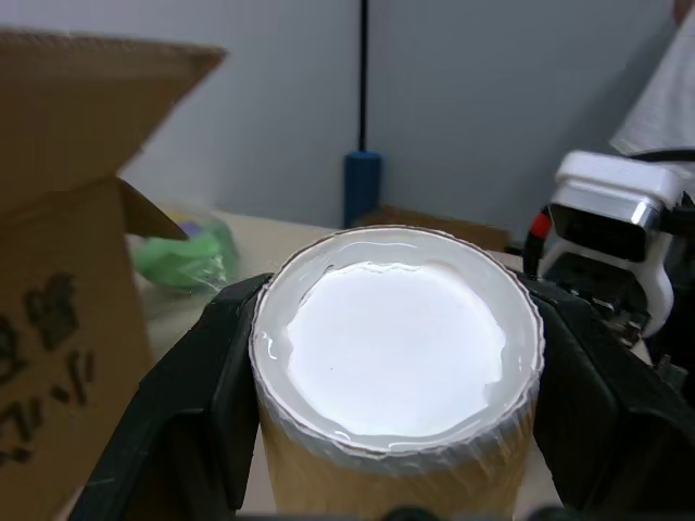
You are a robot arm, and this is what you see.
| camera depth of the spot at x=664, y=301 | 20.3 centimeters. |
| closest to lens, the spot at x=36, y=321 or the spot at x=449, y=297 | The spot at x=449, y=297. |
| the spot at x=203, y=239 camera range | 51.9 centimeters. |
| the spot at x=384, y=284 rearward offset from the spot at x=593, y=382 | 2.1 centimeters. |
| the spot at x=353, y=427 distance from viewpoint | 6.1 centimeters. |
